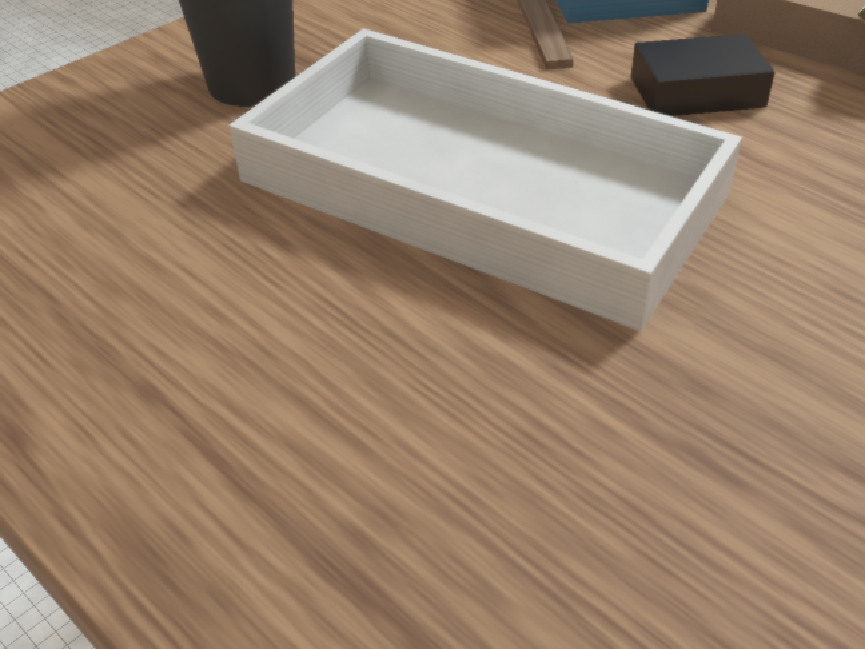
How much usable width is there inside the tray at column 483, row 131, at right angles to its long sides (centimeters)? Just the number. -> 10
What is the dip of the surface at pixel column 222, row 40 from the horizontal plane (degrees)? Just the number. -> 84
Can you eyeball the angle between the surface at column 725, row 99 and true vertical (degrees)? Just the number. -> 0
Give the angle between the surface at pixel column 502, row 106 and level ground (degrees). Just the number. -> 90
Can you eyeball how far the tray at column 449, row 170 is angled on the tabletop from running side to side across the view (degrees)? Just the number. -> 32
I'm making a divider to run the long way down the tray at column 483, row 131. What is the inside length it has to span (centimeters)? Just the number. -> 20
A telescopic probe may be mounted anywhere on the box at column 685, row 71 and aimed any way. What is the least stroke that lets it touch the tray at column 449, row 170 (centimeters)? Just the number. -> 4
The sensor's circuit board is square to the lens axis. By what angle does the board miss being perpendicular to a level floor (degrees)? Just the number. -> 44
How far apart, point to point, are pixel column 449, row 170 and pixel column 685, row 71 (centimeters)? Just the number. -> 14
